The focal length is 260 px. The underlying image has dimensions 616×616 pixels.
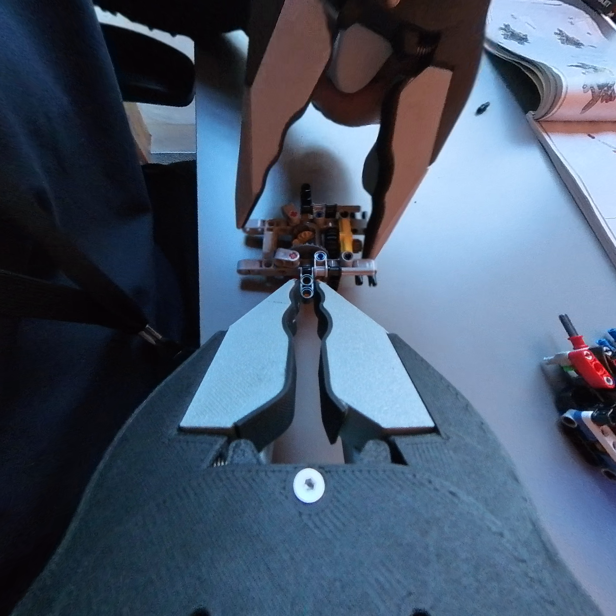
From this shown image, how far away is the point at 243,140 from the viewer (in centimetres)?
12.5

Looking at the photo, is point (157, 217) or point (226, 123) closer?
point (226, 123)

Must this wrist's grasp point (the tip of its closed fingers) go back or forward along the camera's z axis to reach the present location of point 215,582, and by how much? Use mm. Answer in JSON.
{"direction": "back", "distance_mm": 114}

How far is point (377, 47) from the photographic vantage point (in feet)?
0.43

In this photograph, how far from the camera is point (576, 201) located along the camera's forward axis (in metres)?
0.24

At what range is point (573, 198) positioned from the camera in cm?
23.8

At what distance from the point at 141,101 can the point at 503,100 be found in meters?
0.38

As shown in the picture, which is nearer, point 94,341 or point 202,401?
point 202,401

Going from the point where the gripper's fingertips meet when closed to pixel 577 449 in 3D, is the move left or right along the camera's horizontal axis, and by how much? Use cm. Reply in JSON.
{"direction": "right", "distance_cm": 16.4}

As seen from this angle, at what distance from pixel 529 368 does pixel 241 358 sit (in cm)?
19.3

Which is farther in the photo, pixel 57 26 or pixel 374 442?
pixel 57 26

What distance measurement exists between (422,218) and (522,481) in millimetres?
185

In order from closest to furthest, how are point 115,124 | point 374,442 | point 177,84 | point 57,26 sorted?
1. point 374,442
2. point 57,26
3. point 115,124
4. point 177,84

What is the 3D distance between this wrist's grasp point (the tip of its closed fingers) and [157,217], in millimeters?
232

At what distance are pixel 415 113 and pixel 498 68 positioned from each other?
30.2 centimetres

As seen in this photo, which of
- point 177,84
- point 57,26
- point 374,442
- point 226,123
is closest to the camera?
point 374,442

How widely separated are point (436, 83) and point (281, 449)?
0.656 feet

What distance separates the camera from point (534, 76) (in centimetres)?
26.1

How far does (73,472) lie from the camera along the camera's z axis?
0.459 feet

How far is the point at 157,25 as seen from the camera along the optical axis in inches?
9.24

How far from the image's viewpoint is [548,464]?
153 millimetres

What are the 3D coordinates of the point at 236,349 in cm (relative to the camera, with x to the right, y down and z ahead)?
(-2.4, 1.4, 8.7)

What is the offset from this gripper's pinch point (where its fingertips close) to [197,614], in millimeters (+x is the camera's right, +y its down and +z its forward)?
(-15, 57, -116)

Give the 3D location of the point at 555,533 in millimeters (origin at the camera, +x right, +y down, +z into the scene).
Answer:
(134, 122, 140)

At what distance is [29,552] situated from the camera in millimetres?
134

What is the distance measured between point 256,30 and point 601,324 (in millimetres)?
284

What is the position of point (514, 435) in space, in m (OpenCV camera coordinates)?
(0.125, 0.077, 0.156)
